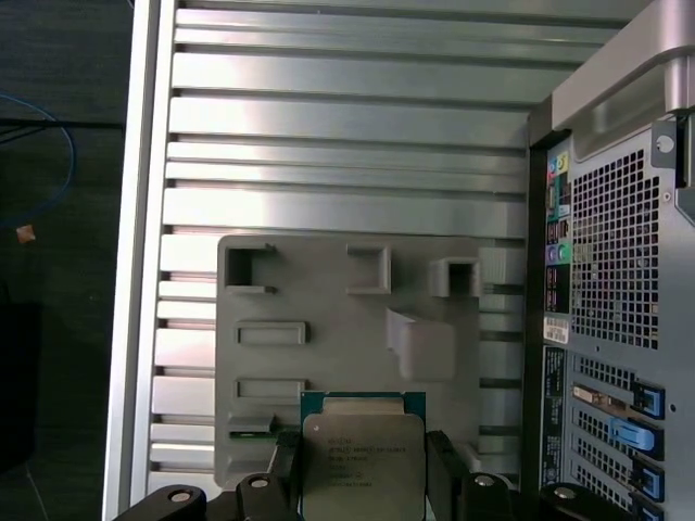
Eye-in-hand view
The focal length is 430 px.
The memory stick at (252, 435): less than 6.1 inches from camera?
no

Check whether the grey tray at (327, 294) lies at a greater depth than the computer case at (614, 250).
yes

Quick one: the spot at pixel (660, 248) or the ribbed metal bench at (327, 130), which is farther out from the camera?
ribbed metal bench at (327, 130)

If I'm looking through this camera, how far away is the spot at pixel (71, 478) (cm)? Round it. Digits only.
119

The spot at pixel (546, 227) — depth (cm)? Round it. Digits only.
35

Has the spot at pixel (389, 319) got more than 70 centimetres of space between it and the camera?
no

